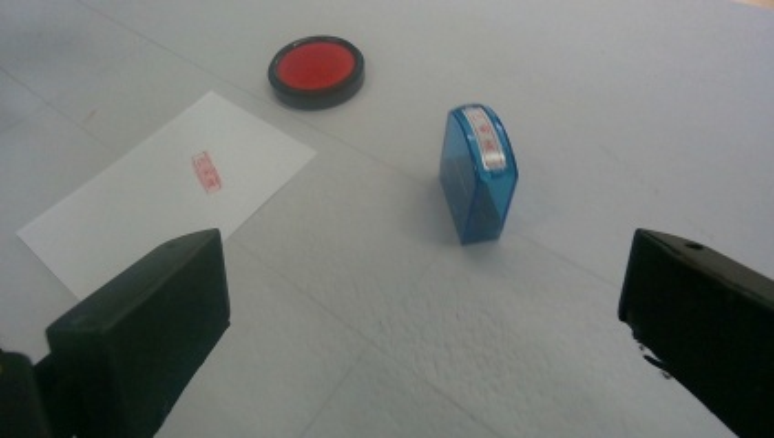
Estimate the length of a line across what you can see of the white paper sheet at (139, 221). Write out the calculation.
True size: about 14.8 cm
Edges: (61, 279), (272, 126)
Apparent size = sqrt((272 - 61)^2 + (279 - 126)^2) = 261 px
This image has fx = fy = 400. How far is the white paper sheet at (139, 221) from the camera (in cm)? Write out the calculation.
Depth = focal length * true size / apparent size = 400 * 14.8 / 261 = 22.7 cm
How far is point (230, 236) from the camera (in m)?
0.222
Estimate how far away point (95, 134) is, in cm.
27.4
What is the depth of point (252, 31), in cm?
33.1
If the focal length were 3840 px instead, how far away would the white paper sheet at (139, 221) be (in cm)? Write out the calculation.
Depth = focal length * true size / apparent size = 3840 * 14.8 / 261 = 217.7 cm
